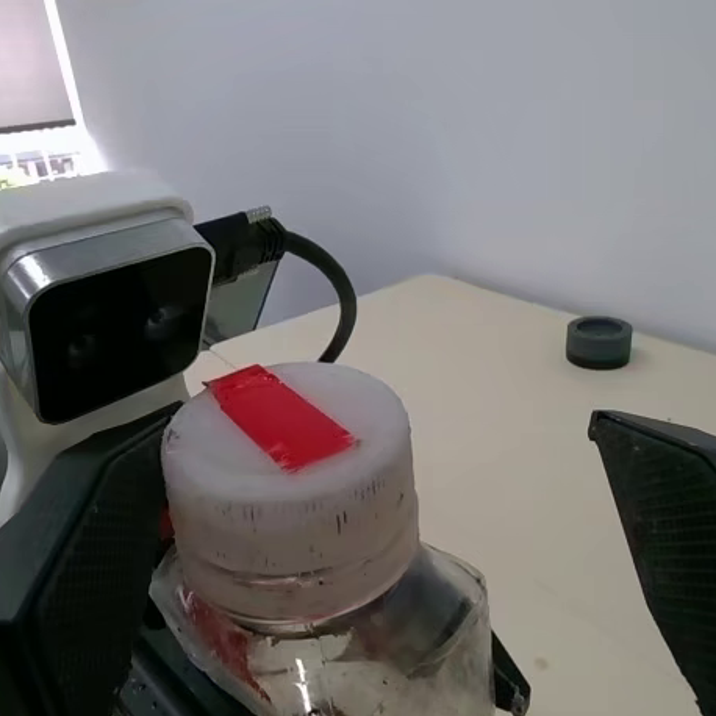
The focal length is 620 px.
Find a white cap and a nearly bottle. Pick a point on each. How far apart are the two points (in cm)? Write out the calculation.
White cap: at (279, 546), depth ≈ 8.2 cm
Nearly bottle: at (299, 590), depth ≈ 8.6 cm
Gap in the image plane ≈ 0.7 cm
Depth gap = 8.6 - 8.2 = 0.4 cm
Total distance = √(gap in the image plane² + depth gap²) = √(0.7² + 0.4²) = 0.8 cm
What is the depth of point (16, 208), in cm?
11.6
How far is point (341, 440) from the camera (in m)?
0.089
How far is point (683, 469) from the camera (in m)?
0.078
